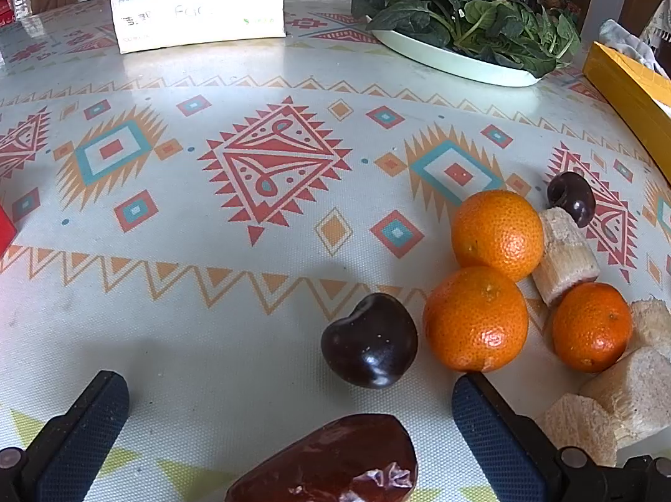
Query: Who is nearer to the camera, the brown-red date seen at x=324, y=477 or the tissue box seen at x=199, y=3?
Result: the brown-red date
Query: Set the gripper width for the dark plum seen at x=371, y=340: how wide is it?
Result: 2.7 centimeters
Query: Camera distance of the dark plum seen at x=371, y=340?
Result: 10.0 centimeters
